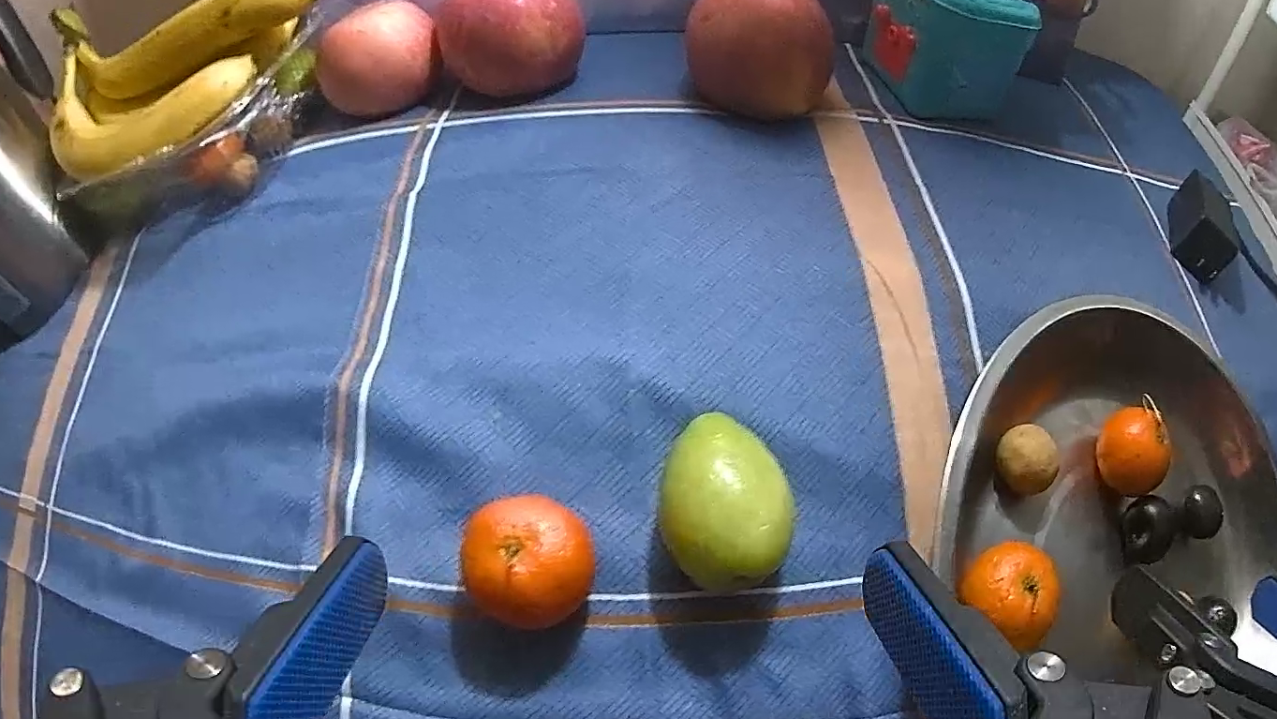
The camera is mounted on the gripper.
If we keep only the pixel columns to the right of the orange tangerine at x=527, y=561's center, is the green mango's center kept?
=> Yes.
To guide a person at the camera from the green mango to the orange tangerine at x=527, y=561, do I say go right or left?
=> Left.
